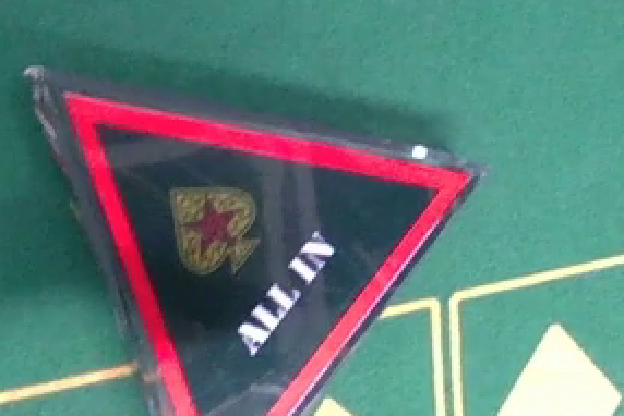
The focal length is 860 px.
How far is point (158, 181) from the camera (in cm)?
10.9
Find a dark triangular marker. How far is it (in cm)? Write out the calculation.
Pixel: (252, 238)
Edges: (48, 136), (347, 352)
Size in the image = √((347 − 48)² + (352 − 136)²) = 369 px
Real size ≈ 5.2 cm
Distance = focal length × real size / size in the image = 860 × 5.2 / 369 = 12.1 cm
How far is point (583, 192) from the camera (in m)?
0.149
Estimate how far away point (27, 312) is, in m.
0.116
